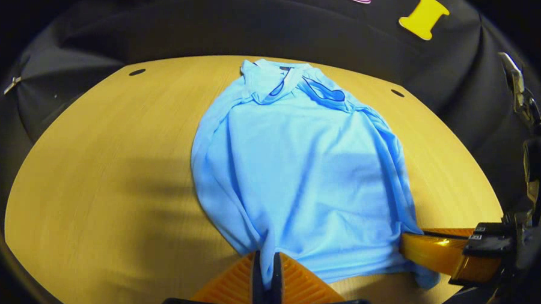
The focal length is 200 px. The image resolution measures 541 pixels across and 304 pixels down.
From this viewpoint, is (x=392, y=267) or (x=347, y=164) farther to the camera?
(x=347, y=164)

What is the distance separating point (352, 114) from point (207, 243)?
30.8 cm

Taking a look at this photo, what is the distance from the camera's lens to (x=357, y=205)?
182mm

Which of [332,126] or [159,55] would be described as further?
[159,55]

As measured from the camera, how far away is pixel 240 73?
0.416 m

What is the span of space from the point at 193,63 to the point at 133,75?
0.184 metres

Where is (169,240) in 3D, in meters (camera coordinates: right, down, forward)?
(-0.085, 0.081, 0.131)

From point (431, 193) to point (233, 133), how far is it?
0.298 meters

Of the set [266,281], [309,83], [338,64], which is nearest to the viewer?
[266,281]

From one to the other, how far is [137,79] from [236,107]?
0.344m

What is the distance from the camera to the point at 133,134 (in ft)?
0.735

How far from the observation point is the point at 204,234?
0.144 m

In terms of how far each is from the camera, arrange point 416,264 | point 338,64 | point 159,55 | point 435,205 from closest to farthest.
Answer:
point 416,264
point 435,205
point 159,55
point 338,64

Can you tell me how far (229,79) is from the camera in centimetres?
38.3

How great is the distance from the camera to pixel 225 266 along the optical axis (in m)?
0.124

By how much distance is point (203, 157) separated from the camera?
0.661ft

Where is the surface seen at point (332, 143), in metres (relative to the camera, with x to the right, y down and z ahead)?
(0.081, -0.013, 0.247)

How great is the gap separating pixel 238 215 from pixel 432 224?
24.1 cm

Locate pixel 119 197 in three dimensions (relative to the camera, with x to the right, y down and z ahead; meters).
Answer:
(-0.156, 0.048, 0.151)

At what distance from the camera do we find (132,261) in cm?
10.6

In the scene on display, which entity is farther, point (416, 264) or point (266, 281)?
point (416, 264)

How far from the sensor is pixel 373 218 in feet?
0.557

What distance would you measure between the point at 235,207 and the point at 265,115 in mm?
165
